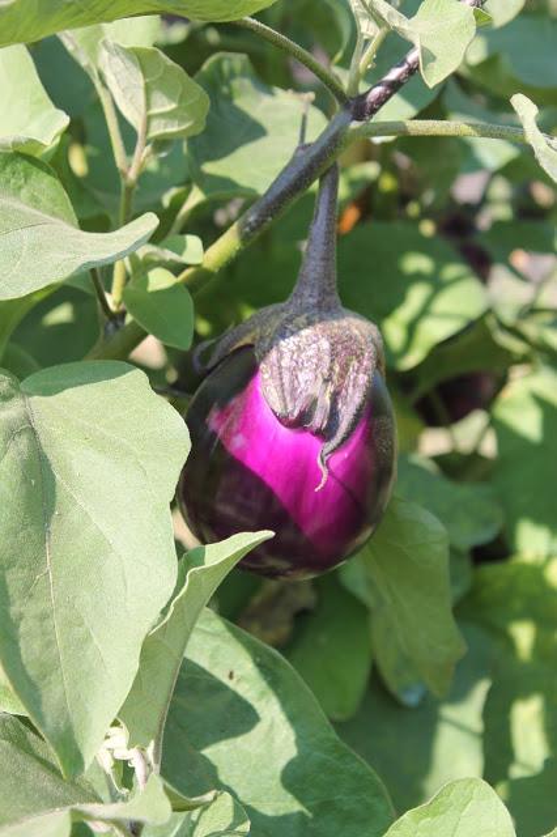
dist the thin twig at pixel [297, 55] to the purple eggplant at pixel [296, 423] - 6.4 inches
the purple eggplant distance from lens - 35.1 inches
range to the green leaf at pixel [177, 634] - 31.6 inches
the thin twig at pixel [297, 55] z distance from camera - 34.1 inches
